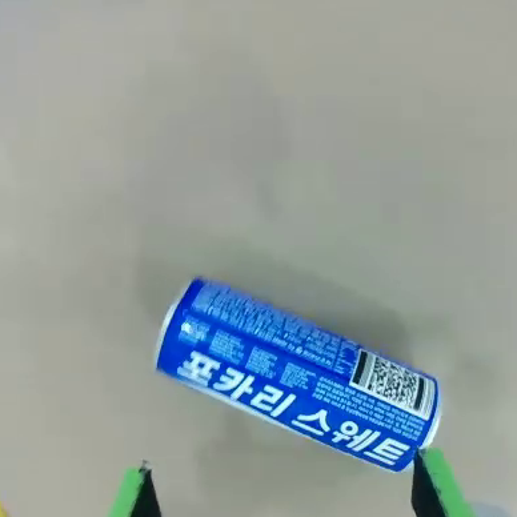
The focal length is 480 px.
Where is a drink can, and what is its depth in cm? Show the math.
Pixel: (299, 392)
Opposite edges: (165, 317), (434, 434)
Span in the image = sqrt((434 - 165)^2 + (434 - 317)^2) = 293 px
Physical span ≈ 12.9 cm
Depth = focal length * physical span / span in the image = 480 * 12.9 / 293 = 21.1 cm
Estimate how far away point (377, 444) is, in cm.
20.3
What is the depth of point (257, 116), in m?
0.25
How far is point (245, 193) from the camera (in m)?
0.25
